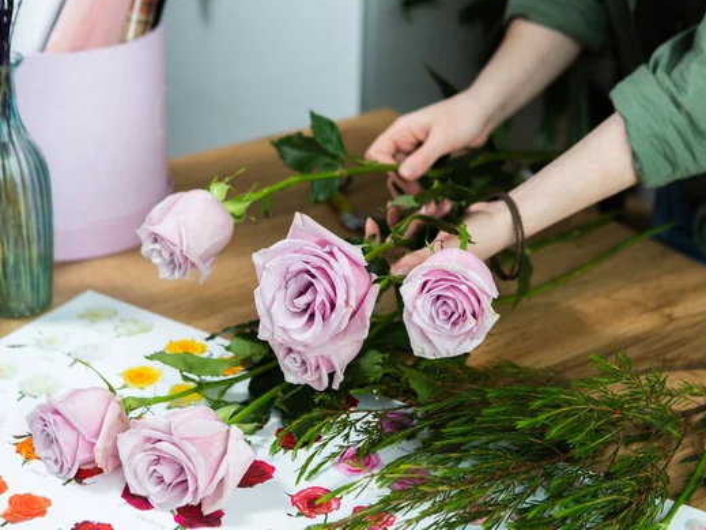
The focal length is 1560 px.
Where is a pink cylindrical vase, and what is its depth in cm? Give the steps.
Pixel: (98, 141)
Edge pixels: (101, 48), (101, 255)
Apparent span = 255 - 48 = 207 px
Actual span ~ 21.6 cm
Depth = focal length * actual span / apparent span = 1560 * 21.6 / 207 = 162.8 cm
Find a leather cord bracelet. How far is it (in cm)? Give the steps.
Pixel: (516, 243)
Edge pixels: (510, 279), (512, 198)
Apparent span = sqrt((512 - 510)**2 + (279 - 198)**2) = 81 px
Actual span ~ 7.9 cm
Depth = focal length * actual span / apparent span = 1560 * 7.9 / 81 = 152.1 cm
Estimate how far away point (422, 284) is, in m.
1.317
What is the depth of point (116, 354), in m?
1.525
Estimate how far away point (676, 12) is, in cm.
172.4
